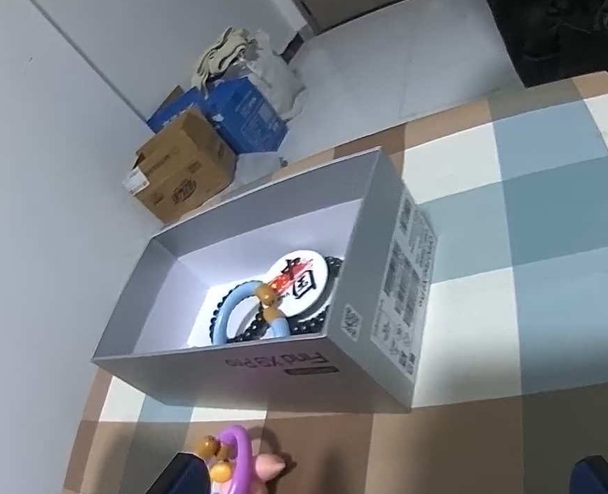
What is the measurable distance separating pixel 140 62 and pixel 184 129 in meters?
0.55

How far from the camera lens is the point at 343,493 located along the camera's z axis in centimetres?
15.4

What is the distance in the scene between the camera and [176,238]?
0.28 meters

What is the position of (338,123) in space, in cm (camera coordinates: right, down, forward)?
(10.0, -41.4, 140.1)

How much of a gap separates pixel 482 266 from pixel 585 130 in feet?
0.37

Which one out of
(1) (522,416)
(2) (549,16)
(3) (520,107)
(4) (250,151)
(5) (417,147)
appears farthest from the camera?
(4) (250,151)

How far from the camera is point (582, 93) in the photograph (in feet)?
0.74

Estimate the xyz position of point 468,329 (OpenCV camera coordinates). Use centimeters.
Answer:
(6.9, 3.4, 17.1)

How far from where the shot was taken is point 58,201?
1.08 meters

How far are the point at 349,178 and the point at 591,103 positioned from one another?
16.3cm

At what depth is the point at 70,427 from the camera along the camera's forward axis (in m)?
0.94

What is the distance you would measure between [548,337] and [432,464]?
0.07 metres

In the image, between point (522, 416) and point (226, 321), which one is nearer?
point (522, 416)

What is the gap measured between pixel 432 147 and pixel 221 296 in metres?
0.18

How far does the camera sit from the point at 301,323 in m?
0.22

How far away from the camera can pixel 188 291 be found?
1.008 ft

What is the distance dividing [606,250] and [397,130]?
19.6 cm

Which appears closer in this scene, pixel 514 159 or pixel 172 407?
pixel 514 159

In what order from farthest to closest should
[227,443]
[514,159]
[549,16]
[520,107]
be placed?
[549,16] > [520,107] > [514,159] > [227,443]

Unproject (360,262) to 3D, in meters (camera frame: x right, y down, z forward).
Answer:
(0.020, 0.006, 0.152)

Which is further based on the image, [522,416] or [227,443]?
[227,443]

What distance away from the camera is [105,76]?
4.193ft

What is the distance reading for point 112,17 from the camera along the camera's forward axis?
1322 mm
